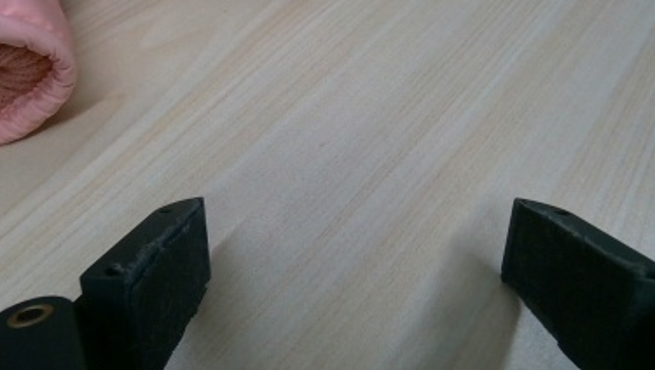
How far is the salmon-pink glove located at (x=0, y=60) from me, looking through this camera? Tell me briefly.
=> Around 0.10m.
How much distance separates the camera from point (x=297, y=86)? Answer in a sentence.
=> It's about 0.13m away.
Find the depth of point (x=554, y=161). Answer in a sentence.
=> The camera is 0.12m from point (x=554, y=161).
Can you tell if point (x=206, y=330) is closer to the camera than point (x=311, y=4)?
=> yes
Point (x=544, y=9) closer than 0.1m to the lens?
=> no
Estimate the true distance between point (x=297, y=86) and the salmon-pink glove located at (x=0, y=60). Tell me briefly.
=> Best guess: 0.08m.
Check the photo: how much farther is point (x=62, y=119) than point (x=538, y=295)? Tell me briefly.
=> 0.05m behind.
